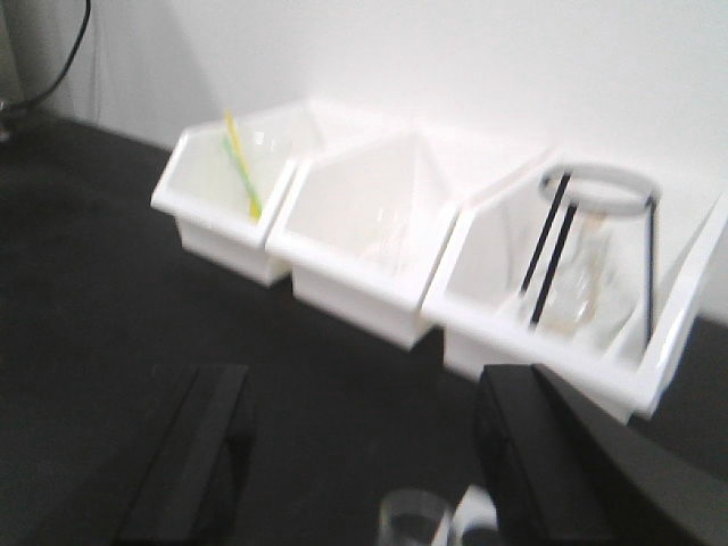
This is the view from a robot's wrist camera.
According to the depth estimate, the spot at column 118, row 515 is seven centimetres from the camera.
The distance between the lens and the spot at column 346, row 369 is forty-three centimetres.
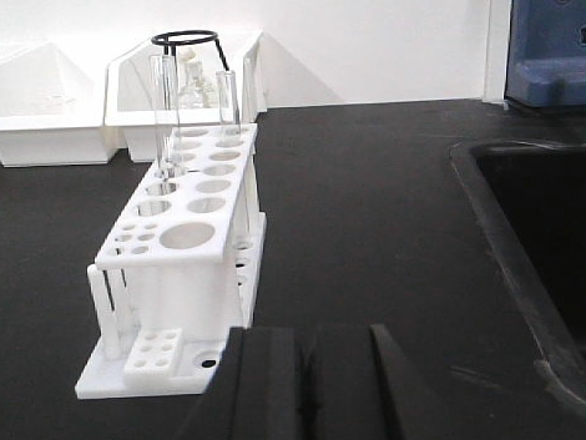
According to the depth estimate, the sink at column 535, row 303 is forty-three centimetres from the camera.
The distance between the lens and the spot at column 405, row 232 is fifty-four centimetres.
